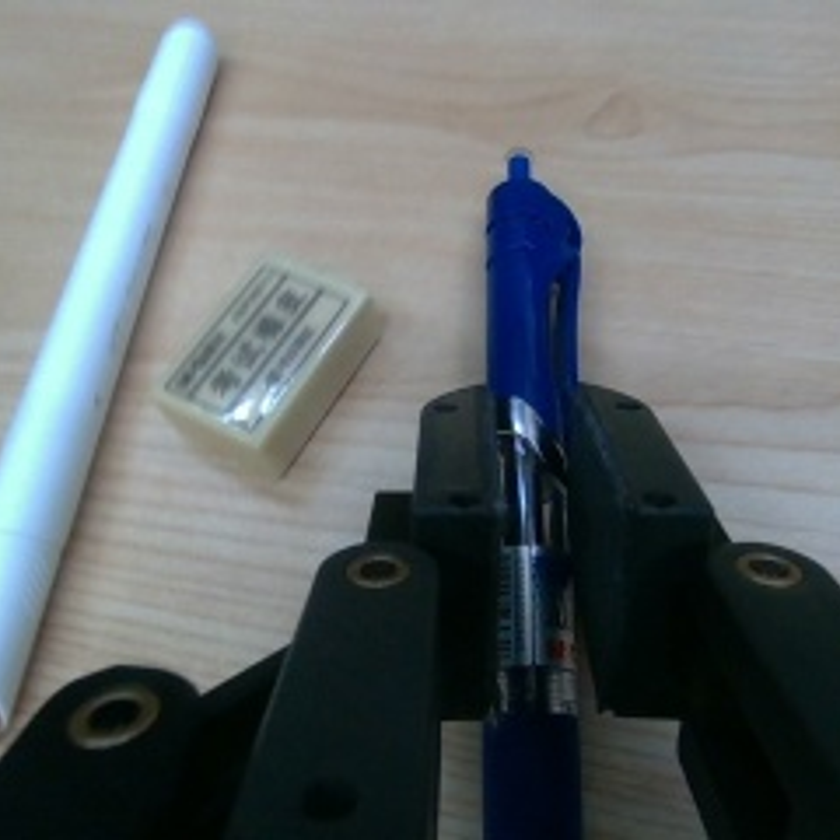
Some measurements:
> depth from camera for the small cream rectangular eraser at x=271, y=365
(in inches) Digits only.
4.7
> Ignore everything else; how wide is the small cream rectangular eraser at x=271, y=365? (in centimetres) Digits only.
2.3
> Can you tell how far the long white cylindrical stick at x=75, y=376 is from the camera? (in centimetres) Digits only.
12.3
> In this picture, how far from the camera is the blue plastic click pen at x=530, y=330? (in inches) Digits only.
4.2
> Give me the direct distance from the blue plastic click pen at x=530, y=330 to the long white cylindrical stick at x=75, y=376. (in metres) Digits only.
0.074
